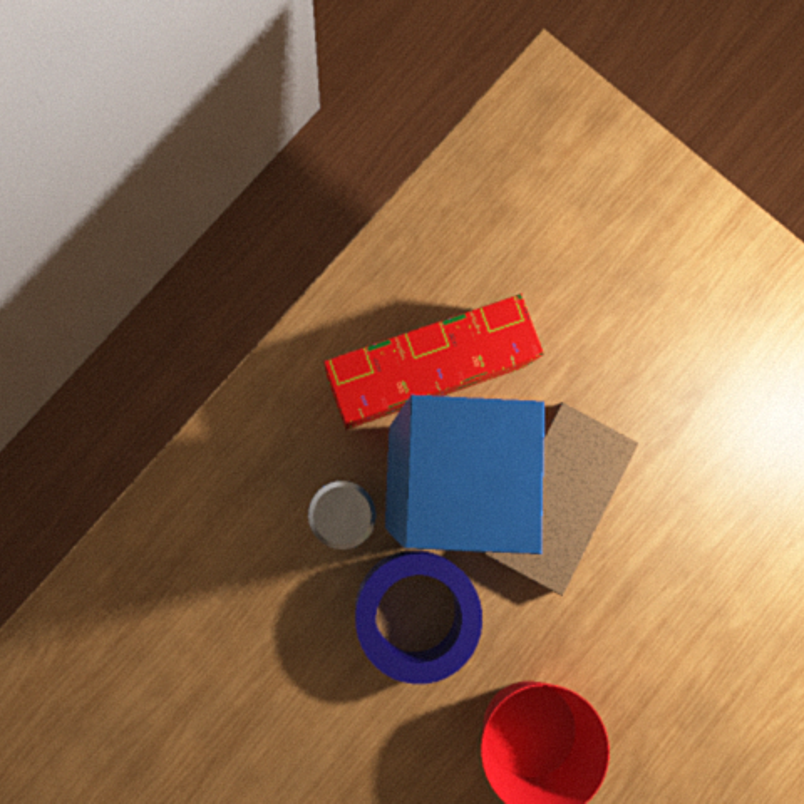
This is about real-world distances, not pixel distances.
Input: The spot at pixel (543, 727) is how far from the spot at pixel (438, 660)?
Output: 13.0 cm
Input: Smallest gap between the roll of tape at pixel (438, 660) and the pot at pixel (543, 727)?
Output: 4.1 cm
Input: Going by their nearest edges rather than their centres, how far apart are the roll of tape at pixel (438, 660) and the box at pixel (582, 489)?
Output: 2.6 cm
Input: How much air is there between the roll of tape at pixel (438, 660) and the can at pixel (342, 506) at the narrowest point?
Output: 3.2 cm
